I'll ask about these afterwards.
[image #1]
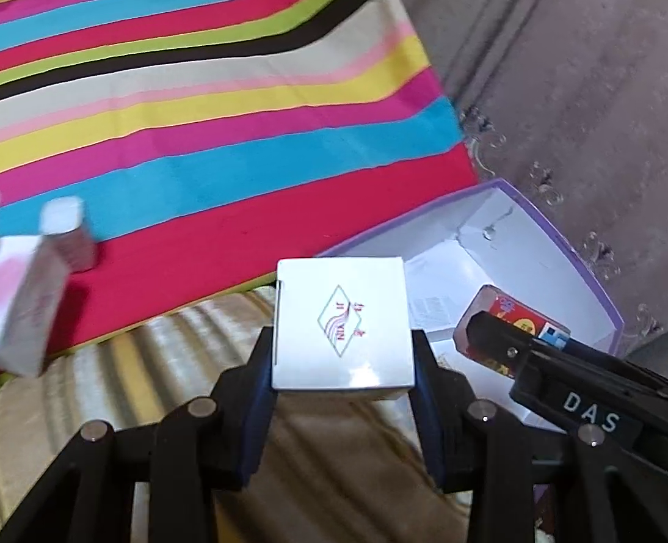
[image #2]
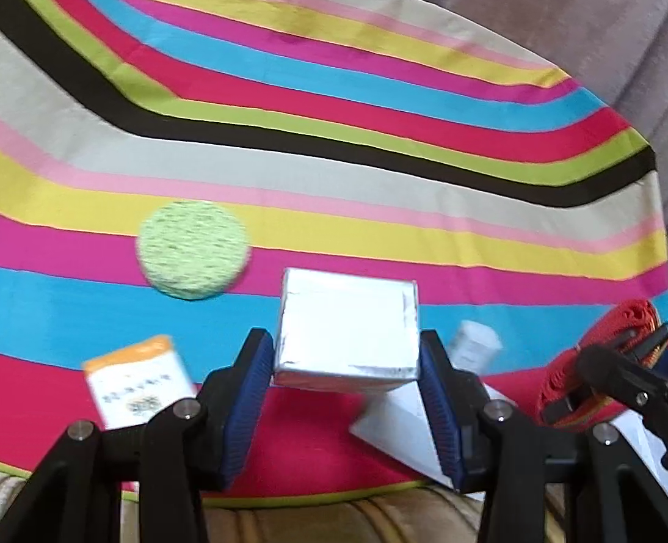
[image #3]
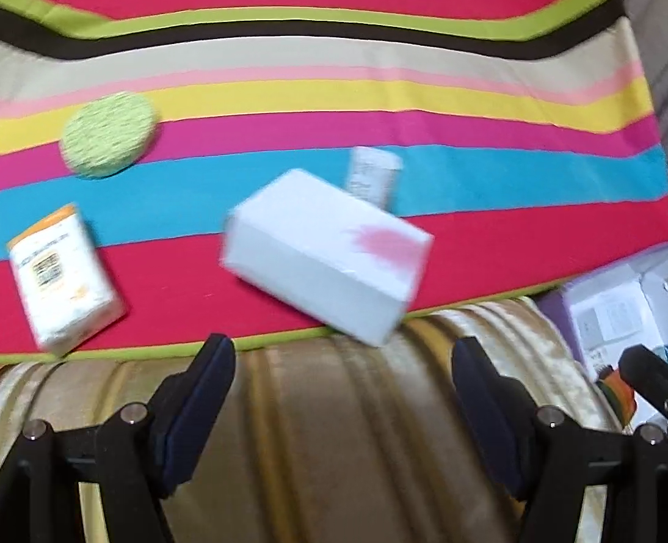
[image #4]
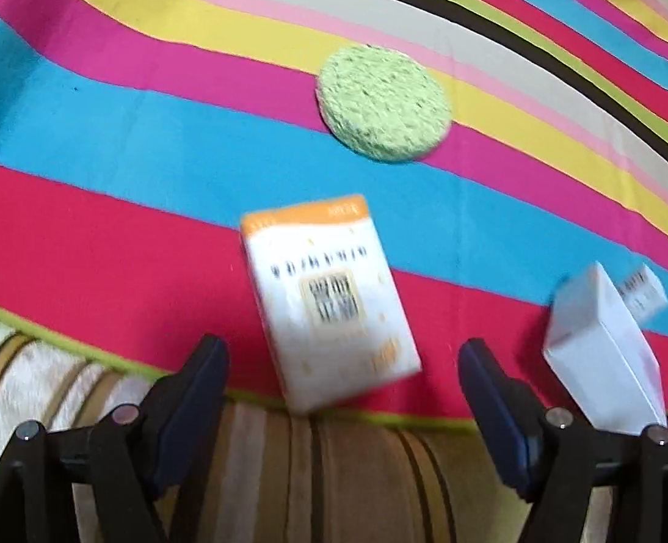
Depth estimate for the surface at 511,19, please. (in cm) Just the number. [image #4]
29.2

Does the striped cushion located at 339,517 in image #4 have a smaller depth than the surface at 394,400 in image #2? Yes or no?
Yes

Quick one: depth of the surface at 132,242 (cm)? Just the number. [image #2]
23.7

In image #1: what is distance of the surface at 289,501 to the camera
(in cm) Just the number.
11.2

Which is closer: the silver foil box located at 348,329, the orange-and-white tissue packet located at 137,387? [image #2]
silver foil box

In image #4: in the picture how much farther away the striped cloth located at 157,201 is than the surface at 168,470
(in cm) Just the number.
8.3

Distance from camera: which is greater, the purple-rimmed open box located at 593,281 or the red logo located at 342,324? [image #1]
purple-rimmed open box

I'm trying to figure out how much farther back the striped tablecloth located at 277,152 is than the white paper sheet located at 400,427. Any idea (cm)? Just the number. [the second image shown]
18.2

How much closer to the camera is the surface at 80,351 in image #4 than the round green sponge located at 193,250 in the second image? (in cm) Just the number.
10.8

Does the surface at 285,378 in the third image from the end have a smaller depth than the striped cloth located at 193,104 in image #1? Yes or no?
Yes

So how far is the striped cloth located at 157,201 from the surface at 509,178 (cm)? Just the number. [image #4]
19.8

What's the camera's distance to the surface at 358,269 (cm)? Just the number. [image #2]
28.5

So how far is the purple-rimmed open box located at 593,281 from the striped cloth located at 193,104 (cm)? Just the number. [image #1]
47.0

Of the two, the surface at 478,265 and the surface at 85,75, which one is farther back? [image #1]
surface at 478,265

